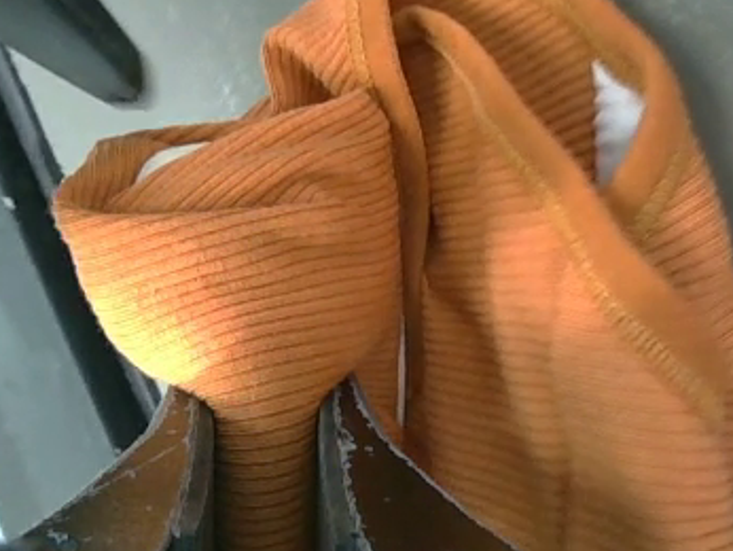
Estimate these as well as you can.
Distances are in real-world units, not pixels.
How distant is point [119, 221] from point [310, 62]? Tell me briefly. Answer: Best guess: 4cm.
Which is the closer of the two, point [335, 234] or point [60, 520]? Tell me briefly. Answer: Point [60, 520], by the look of it.
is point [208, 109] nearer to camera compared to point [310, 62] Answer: no
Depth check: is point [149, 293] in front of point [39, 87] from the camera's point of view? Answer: yes
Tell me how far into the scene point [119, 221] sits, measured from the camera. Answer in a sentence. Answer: The camera is 12cm from point [119, 221].
